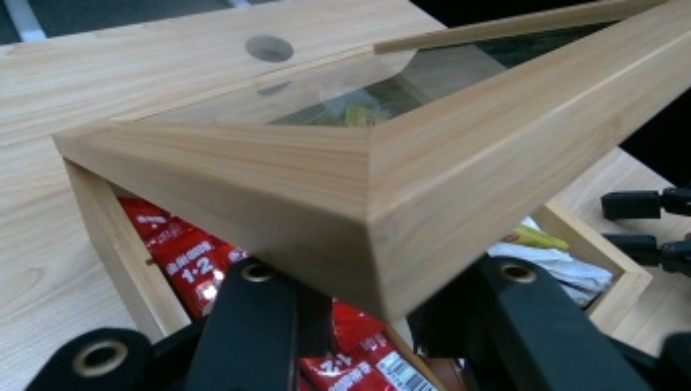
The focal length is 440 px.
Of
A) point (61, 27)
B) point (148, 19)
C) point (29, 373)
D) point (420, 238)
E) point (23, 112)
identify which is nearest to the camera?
point (420, 238)

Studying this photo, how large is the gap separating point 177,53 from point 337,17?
0.206 metres

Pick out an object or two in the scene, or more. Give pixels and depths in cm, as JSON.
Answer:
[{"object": "red packets", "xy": [183, 252], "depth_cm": 19.2}]

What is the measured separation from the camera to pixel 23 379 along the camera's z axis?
0.211 metres

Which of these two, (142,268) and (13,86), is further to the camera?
(13,86)

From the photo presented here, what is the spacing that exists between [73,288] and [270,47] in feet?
0.993

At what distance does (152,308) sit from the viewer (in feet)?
0.577

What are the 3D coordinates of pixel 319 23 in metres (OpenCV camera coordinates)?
(-0.031, -0.201, 0.503)

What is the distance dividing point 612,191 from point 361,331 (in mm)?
344

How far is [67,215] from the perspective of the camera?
27.2 centimetres

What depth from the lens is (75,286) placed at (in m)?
0.246

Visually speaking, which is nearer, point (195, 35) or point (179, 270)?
point (179, 270)

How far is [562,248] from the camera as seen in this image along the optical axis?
259mm

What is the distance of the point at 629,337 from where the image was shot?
31.9 centimetres

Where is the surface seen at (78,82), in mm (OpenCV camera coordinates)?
(-226, -96, 353)

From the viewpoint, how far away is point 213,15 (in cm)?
46.6

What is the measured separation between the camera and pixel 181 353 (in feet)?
0.224

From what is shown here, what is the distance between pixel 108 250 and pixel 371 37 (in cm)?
39.5
